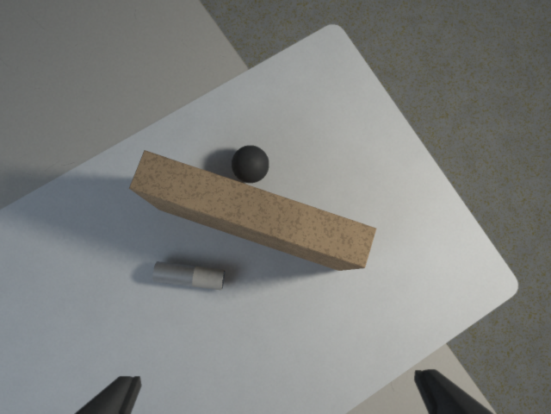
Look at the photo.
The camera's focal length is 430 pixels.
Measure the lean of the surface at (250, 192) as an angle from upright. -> 90 deg
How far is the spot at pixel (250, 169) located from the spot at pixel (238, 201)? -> 3.5 inches
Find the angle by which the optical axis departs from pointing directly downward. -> 10 deg
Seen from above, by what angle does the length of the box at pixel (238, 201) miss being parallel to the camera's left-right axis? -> 18 deg
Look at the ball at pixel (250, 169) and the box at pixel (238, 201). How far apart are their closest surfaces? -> 0.8 inches
